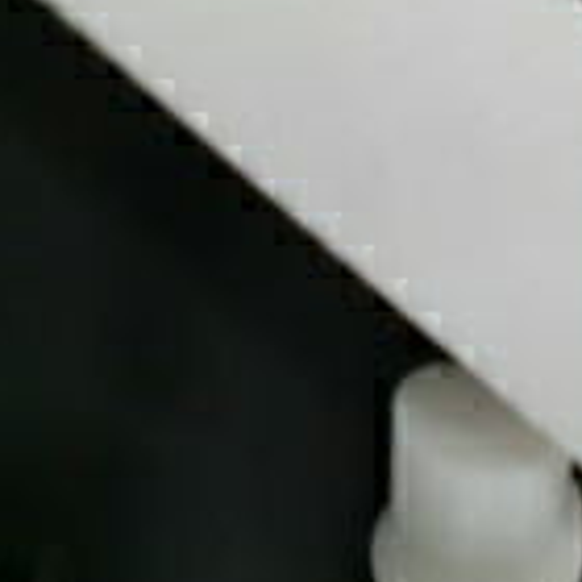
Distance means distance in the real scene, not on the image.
point (550, 151) ↔ point (342, 164) distance = 0.7 inches
point (151, 301) ↔ point (189, 525) distance = 0.8 inches
point (143, 330) ↔ point (31, 500) distance = 0.9 inches
point (151, 301) camera depth = 3.7 inches
